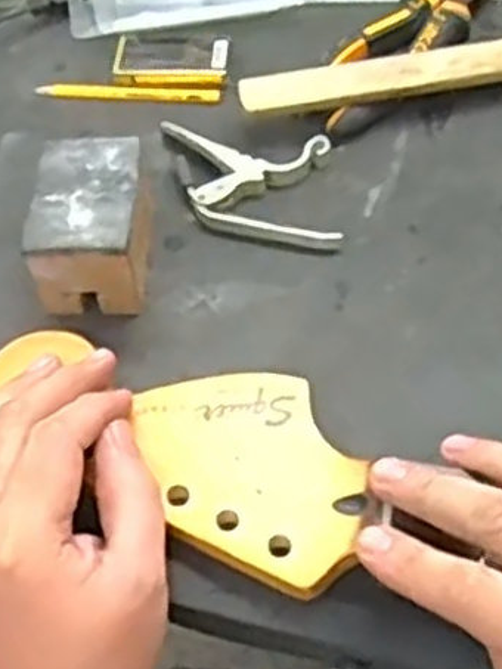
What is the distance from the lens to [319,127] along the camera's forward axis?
0.569m

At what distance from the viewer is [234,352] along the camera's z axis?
49.3cm

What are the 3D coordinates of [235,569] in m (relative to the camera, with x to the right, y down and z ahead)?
(-0.007, 0.095, 0.427)

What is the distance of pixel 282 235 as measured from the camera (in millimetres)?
528

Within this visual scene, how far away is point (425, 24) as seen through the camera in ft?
1.934

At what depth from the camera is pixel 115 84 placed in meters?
0.600

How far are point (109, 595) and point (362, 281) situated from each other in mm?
201

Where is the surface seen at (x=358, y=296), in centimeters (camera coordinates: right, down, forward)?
(5.3, -1.9, 50.8)

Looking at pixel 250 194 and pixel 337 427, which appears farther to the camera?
pixel 250 194

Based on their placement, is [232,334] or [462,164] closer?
[232,334]

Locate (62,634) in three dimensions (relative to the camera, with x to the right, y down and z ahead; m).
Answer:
(-0.072, 0.113, 0.394)

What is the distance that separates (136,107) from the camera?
1.929 feet

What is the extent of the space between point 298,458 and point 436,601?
0.308 ft

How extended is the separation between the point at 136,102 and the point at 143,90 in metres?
0.012

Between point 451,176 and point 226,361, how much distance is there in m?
0.164

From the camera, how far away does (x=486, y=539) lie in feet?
1.233

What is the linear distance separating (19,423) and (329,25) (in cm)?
34.6

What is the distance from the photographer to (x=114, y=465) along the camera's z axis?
42.6 cm

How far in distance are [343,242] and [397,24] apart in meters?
0.156

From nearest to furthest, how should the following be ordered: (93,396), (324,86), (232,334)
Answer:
1. (93,396)
2. (232,334)
3. (324,86)

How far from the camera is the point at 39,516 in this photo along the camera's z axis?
399 mm

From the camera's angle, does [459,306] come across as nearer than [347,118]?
Yes

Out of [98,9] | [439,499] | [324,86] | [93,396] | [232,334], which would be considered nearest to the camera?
[439,499]
